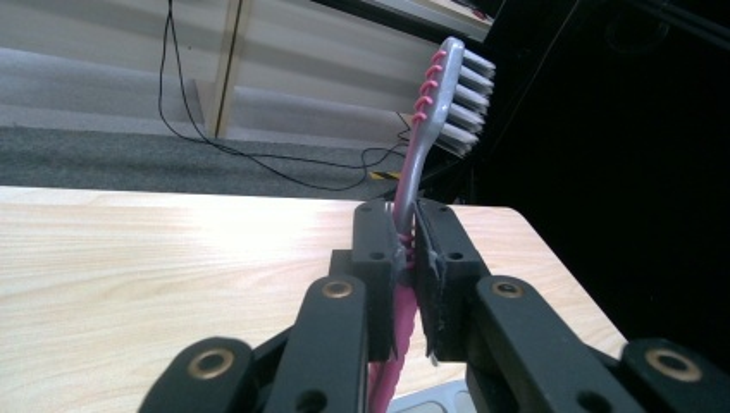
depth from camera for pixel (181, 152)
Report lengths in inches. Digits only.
55.0

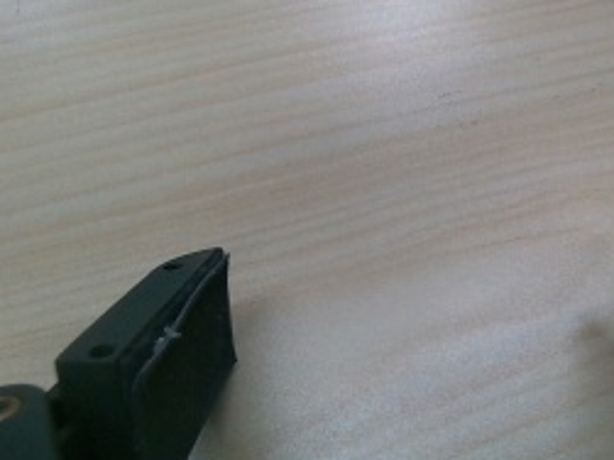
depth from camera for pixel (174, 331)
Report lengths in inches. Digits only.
2.8

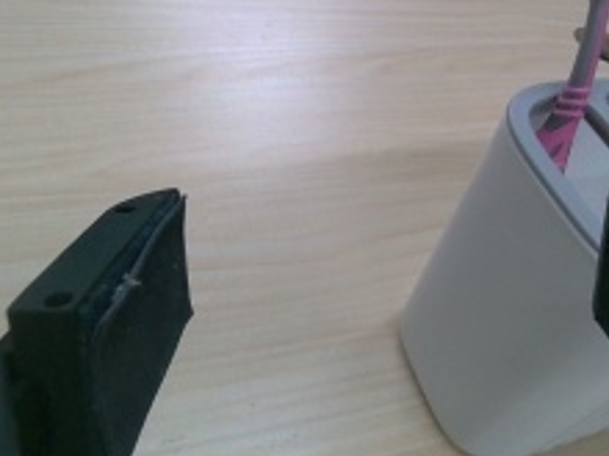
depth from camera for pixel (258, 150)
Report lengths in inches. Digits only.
11.4

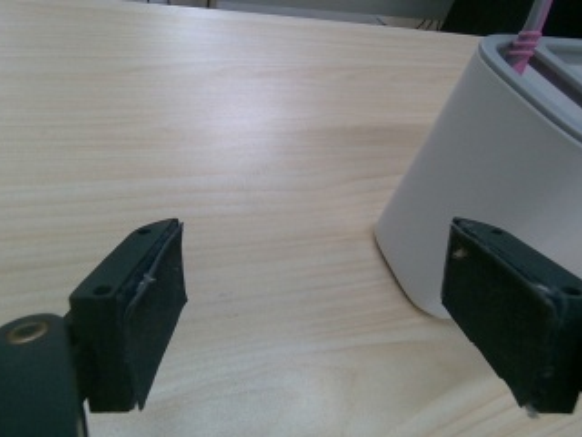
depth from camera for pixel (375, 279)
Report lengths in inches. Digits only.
8.2

